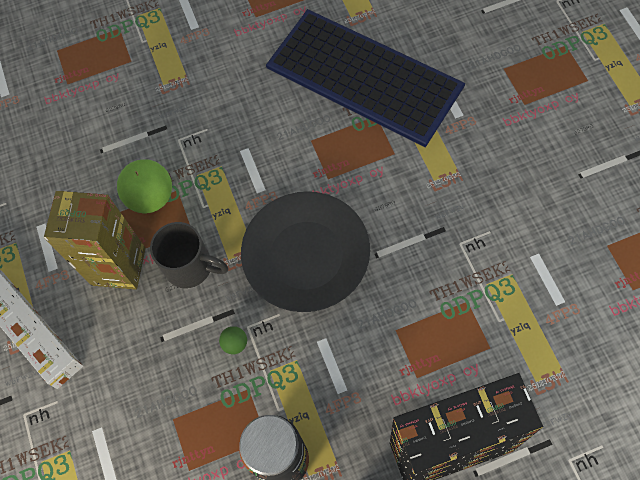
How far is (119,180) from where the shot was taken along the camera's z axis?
3.897ft

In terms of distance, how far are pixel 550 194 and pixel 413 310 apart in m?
0.281

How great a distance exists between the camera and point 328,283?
116.9 cm

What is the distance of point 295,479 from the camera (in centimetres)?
102.8

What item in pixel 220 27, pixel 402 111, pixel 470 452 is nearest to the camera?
pixel 470 452

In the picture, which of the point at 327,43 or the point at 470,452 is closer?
the point at 470,452

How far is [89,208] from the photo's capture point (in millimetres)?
1031

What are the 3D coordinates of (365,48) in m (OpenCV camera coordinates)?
(0.075, -0.316, 1.308)

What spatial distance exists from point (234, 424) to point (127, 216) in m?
0.369

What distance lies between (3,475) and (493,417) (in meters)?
0.676

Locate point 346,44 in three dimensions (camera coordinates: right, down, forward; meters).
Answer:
(0.044, -0.324, 1.314)

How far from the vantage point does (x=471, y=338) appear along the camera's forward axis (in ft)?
3.706

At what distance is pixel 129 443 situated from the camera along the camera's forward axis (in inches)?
43.38

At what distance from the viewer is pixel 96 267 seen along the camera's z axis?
1.110m

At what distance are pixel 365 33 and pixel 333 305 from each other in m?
0.483

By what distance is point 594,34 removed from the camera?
4.306 ft

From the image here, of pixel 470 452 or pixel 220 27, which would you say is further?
pixel 220 27
